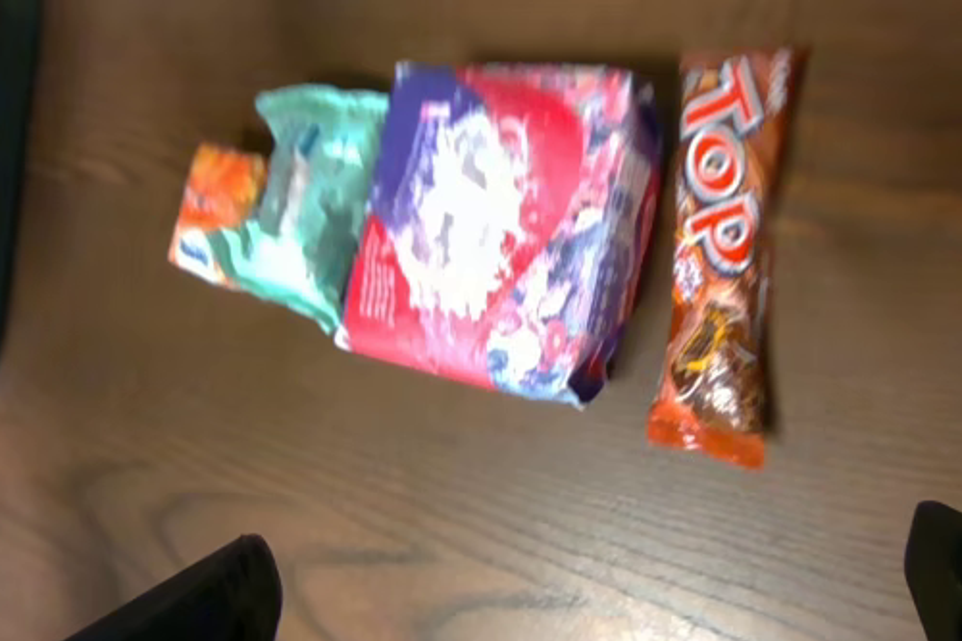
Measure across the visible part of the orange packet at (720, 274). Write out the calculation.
Physical size ≈ 16.5 cm
Endpoints: (703, 450), (743, 52)
Apparent size = √((743 − 703)² + (450 − 52)²) = 400 px
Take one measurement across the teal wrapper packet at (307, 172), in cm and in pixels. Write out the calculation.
Physical size ≈ 11.4 cm
Endpoints: (278, 300), (327, 87)
Apparent size = √((327 − 278)² + (300 − 87)²) = 219 px
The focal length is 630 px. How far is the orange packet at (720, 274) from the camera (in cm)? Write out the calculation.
Depth = focal length × physical size / apparent size = 630 × 16.5 / 400 = 26.0 cm
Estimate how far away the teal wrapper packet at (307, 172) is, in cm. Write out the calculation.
Depth = focal length × physical size / apparent size = 630 × 11.4 / 219 = 32.8 cm
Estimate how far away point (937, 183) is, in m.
0.24
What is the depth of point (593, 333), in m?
0.24
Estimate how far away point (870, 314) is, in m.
0.25
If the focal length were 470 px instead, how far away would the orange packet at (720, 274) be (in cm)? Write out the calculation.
Depth = focal length × physical size / apparent size = 470 × 16.5 / 400 = 19.4 cm
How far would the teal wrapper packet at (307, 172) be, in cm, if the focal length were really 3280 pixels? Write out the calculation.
Depth = focal length × physical size / apparent size = 3280 × 11.4 / 219 = 170.7 cm
